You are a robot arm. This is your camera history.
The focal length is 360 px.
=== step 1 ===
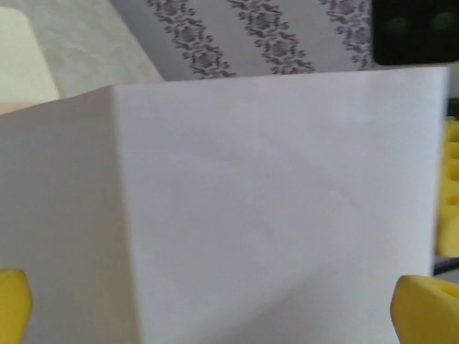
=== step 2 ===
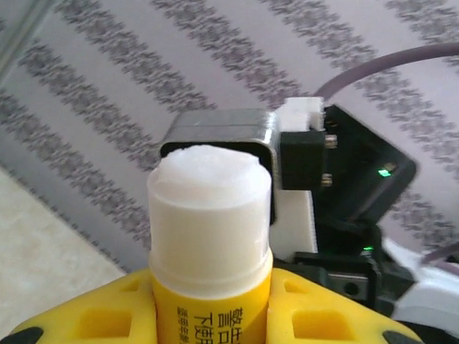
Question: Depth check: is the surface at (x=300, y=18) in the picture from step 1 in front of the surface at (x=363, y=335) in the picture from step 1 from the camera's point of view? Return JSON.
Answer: {"answer": false}

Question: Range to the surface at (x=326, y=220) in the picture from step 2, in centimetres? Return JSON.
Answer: {"answer_cm": 21.4}

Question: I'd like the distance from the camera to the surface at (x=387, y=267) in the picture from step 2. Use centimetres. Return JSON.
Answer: {"answer_cm": 27.0}

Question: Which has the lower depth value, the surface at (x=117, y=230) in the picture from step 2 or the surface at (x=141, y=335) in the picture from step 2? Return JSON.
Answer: {"answer": "surface at (x=141, y=335) in the picture from step 2"}

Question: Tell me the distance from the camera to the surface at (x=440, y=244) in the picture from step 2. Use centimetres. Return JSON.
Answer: {"answer_cm": 75.5}

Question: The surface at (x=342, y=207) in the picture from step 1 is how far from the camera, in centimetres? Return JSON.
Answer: {"answer_cm": 9.2}

